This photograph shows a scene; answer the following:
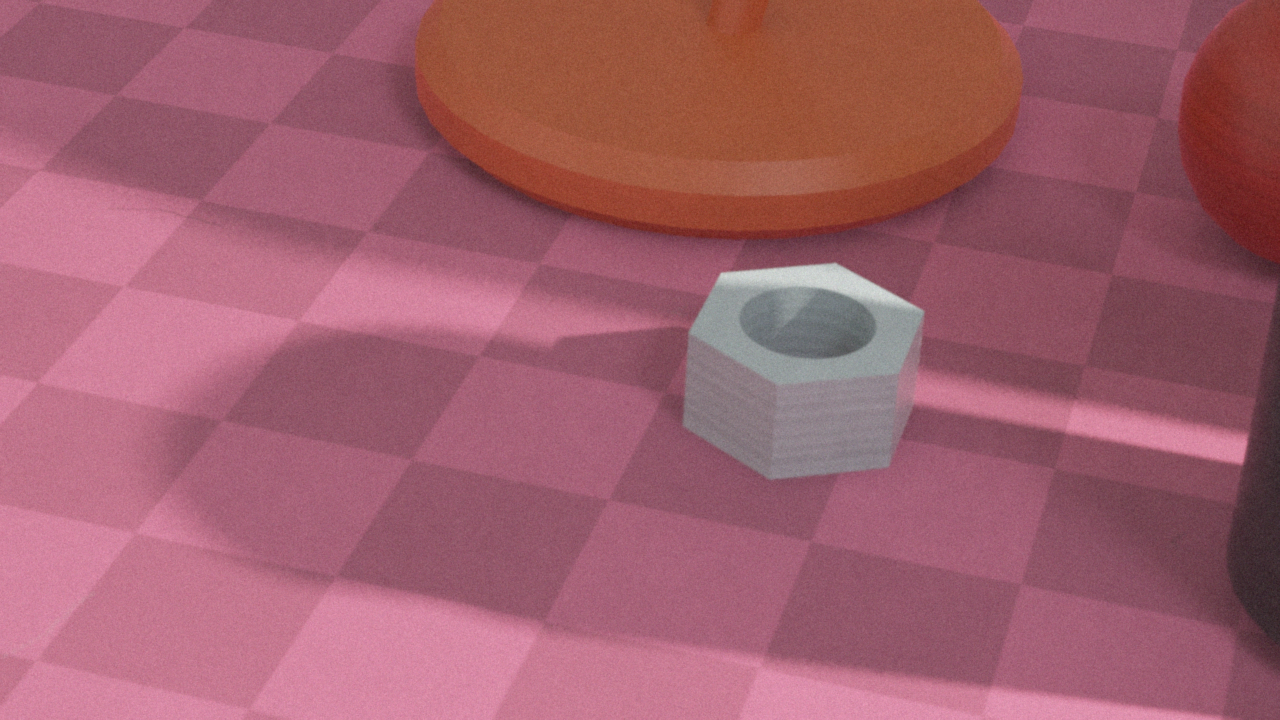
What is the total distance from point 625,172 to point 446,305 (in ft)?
0.156

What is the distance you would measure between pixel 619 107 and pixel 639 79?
1.4cm

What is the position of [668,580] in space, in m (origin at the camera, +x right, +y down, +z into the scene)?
(0.005, 0.037, 0.463)

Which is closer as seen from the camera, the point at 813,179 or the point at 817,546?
the point at 817,546

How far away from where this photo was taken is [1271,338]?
0.439m

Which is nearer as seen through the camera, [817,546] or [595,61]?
[817,546]

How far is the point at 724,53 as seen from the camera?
593 mm

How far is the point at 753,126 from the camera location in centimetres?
56.5

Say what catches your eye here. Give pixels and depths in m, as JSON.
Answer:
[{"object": "nut", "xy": [802, 396], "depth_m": 0.481}]

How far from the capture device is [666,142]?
55.7cm

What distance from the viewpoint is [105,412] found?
49.8 centimetres

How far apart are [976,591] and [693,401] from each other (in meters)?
0.066

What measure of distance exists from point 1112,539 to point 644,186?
0.128 meters

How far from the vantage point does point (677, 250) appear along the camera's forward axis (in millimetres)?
556

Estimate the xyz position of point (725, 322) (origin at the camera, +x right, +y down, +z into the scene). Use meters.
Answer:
(0.015, -0.007, 0.495)

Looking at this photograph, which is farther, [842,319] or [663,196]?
[663,196]

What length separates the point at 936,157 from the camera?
0.565 meters

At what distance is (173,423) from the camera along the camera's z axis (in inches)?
19.53
